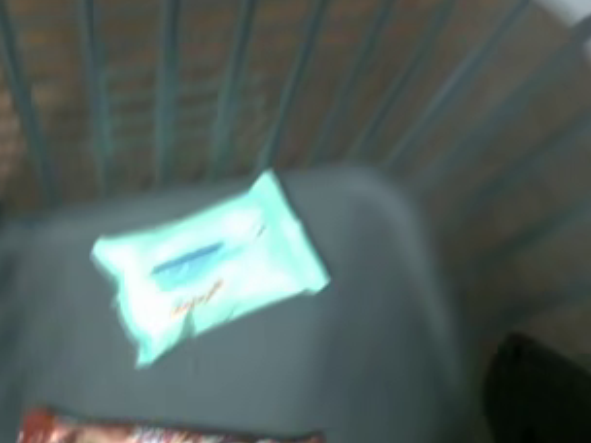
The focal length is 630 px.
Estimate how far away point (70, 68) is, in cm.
28.9
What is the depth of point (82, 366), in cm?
38.5
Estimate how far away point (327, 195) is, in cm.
45.6
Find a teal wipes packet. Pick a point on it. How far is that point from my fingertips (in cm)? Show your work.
Where the fingertips would meet: pixel (215, 368), depth ≈ 9.5 cm
Teal wipes packet: pixel (203, 269), depth ≈ 39.6 cm
Ahead = object depth − fingertip depth = 39.6 − 9.5 = 30.1 cm
Right of the fingertips ≈ -1.1 cm
Down from the fingertips ≈ 4.4 cm
Distance = √(ahead² + right² + down²) = √(30.1² + (-1.1)² + 4.4²) = 30.4 cm
